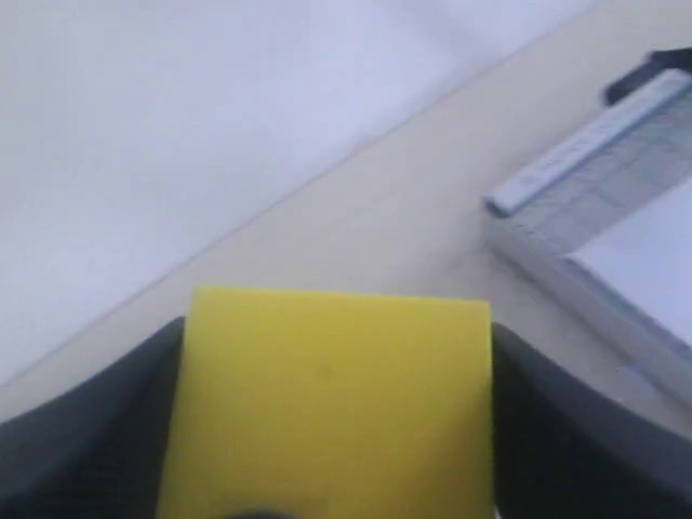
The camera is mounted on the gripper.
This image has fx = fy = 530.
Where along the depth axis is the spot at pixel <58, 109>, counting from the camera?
Approx. 12.5 inches.
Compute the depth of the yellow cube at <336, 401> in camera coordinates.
Approx. 4.0 inches.
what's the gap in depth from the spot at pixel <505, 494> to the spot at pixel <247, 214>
Approx. 14.0 inches.
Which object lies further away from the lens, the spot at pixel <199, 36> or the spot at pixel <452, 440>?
The spot at pixel <199, 36>.
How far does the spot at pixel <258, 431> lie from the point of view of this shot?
Approx. 3.9 inches.
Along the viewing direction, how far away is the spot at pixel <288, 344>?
Approx. 4.1 inches.
